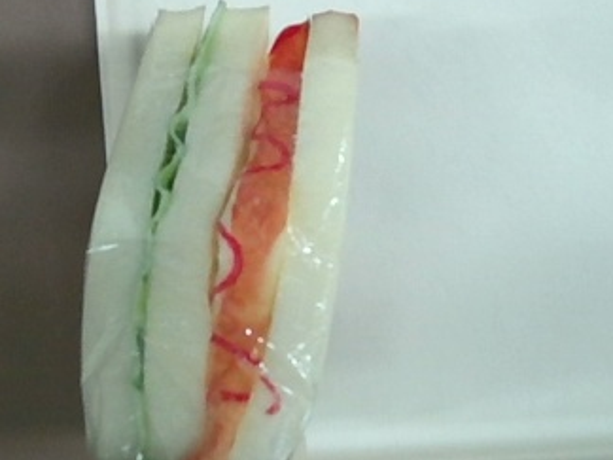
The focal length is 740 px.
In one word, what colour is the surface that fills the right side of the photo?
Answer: White
Pixel <560, 29> is how far from the camera? Report lengths in cm. Roughly is fine.
Answer: 25
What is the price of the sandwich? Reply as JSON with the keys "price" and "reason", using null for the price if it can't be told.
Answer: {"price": null, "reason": "The photo does not show what the sandwich costs."}
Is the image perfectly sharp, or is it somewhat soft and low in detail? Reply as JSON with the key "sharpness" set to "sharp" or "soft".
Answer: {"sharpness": "soft"}
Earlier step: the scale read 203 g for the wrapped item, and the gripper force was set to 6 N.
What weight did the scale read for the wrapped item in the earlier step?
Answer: The scale read 203 g.
Pixel <89, 158> or the sandwich at pixel <226, 286>: which one is nearer the camera?
Answer: sandwich at pixel <226, 286>
closer one? pixel <530, 341> / pixel <133, 322>
Answer: pixel <133, 322>
